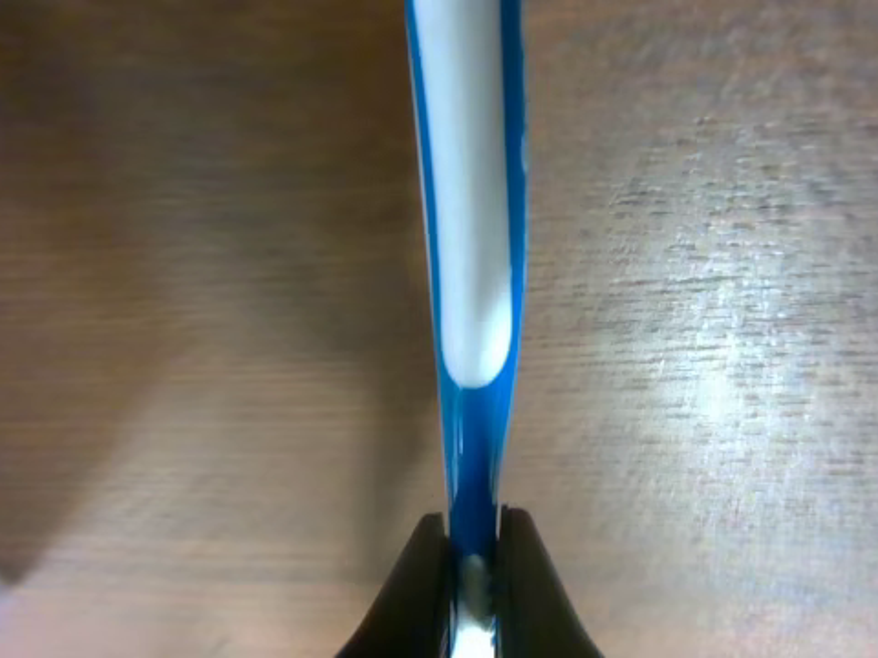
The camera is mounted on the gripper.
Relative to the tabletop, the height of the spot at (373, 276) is 0.0 centimeters.
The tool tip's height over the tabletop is 2.5 centimeters.
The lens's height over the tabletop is 7.8 centimeters.
